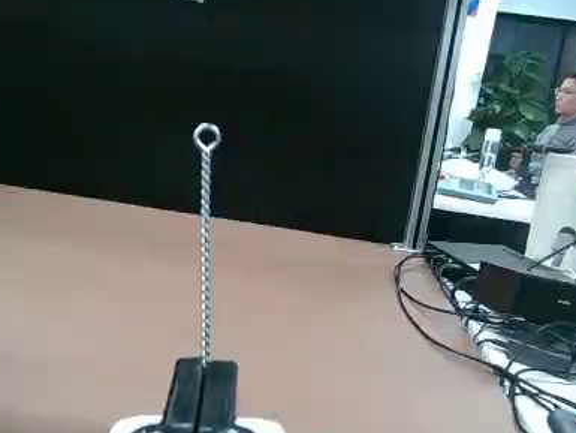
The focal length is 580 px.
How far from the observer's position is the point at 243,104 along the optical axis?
4.255 ft

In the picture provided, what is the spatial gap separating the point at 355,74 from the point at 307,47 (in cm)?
12.1

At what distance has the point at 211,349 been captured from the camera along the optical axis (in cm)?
75.2

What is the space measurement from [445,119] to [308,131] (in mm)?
298

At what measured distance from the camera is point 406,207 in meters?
1.34

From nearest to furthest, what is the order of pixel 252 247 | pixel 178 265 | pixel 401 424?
pixel 401 424 → pixel 178 265 → pixel 252 247

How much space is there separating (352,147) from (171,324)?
67.2cm

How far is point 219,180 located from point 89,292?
54.2cm

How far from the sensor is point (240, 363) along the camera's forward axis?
0.73 m

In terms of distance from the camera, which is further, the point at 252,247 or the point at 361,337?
the point at 252,247

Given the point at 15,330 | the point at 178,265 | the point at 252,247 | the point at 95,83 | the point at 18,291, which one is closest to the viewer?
the point at 15,330

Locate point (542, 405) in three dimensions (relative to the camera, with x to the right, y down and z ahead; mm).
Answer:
(314, 233, 757)

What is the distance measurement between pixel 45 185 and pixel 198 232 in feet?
1.39

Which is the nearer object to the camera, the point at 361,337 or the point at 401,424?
the point at 401,424

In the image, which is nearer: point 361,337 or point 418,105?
point 361,337

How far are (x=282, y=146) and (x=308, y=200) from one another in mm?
139

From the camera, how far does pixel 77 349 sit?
0.69 metres

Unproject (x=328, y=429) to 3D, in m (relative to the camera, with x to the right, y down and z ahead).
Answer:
(0.041, 0.225, 0.631)

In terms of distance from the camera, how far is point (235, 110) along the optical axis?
4.266 ft

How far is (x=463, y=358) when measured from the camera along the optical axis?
854 mm

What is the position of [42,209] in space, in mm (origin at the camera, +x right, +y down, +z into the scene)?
(-535, -16, 1223)

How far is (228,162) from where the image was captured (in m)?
1.33

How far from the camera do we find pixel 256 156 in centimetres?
132.4
